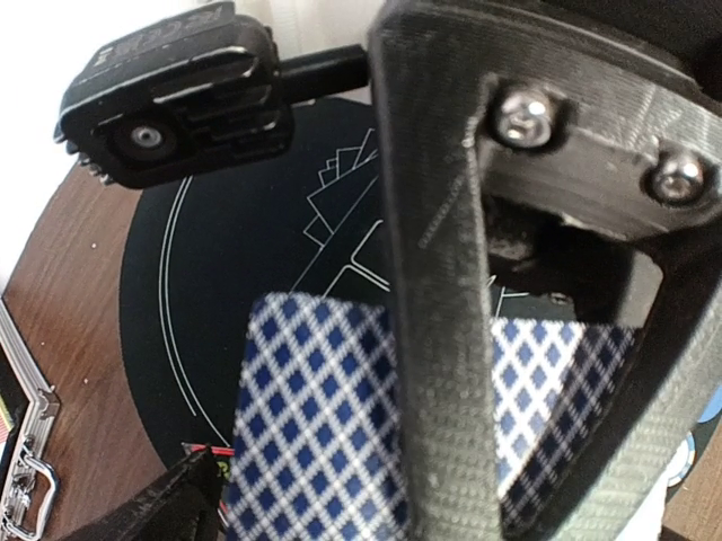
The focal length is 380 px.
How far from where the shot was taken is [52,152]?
315mm

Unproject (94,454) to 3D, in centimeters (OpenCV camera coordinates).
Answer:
(-22.1, 13.9, 22.7)

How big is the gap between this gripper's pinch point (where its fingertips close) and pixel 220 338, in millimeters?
173

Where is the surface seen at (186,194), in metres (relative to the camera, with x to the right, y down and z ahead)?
(-0.147, -0.070, 0.276)

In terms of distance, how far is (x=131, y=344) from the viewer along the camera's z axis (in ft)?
0.81

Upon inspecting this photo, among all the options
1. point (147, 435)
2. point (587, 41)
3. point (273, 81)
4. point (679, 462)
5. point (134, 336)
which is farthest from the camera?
point (134, 336)

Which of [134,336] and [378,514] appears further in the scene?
[134,336]

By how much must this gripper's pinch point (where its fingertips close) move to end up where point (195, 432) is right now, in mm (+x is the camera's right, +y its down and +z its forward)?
(-116, 46, 125)

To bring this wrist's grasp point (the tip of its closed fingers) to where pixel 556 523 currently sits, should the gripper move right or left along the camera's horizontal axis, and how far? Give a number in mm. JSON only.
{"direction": "right", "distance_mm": 21}

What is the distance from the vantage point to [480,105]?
36 millimetres

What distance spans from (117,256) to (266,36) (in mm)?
292

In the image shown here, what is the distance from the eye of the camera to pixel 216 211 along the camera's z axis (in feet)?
0.87

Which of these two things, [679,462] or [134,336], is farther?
[134,336]

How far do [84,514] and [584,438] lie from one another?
14.26 inches

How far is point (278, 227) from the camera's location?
0.822 ft

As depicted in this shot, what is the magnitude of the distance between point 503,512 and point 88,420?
32.6 cm

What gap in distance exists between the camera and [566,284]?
6.9 cm

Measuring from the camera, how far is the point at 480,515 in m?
0.04

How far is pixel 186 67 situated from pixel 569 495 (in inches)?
3.35

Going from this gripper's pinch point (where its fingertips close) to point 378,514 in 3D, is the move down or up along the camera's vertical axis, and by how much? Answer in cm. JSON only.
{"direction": "up", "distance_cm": 2.5}

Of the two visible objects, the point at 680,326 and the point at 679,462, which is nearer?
the point at 680,326

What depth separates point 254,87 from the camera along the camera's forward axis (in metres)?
0.06

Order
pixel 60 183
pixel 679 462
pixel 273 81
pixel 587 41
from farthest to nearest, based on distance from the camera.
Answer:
pixel 60 183 > pixel 679 462 > pixel 273 81 > pixel 587 41

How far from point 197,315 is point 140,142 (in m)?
0.19

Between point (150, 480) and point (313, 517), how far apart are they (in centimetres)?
25.6

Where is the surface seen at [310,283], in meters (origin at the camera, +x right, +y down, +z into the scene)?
(-0.037, 0.001, 0.234)

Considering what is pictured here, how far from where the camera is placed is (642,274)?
6.1cm
